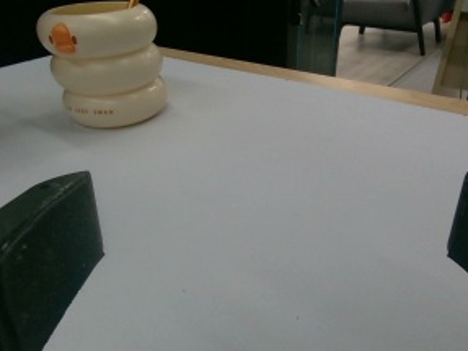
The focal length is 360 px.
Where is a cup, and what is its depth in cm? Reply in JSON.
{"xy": [105, 66], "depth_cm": 30.6}
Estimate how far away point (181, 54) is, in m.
0.625
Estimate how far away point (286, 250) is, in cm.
20.2
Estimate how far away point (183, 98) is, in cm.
39.9
